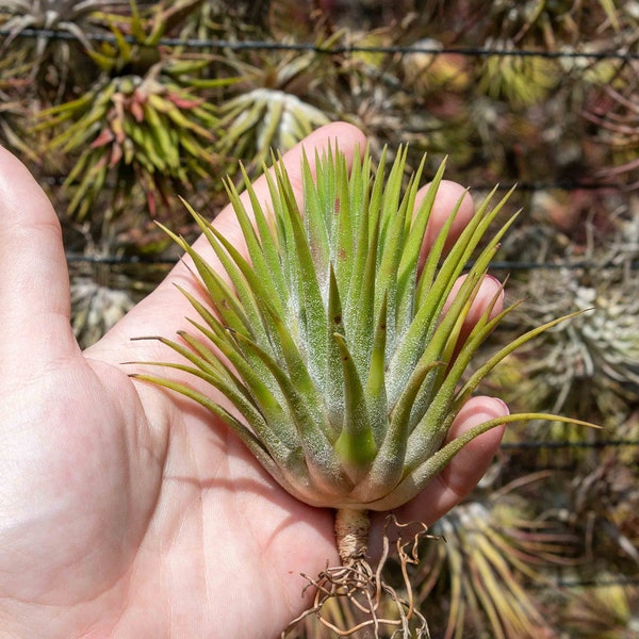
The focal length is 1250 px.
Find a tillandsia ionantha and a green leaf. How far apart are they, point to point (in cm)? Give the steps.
Tillandsia ionantha: at (344, 345), depth ≈ 35.0 cm
Green leaf: at (354, 421), depth ≈ 36.1 cm
Gap across the image ≈ 2.2 cm
Depth gap = 36.1 - 35.0 = 1.1 cm
Total distance = √(gap across the image² + depth gap²) = √(2.2² + 1.1²) = 2.5 cm
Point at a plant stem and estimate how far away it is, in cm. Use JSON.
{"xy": [351, 534], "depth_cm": 38.9}
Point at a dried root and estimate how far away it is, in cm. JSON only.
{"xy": [365, 586], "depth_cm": 38.5}
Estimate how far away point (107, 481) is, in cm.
36.6
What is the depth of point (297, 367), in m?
0.37
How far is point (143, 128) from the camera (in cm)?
52.0
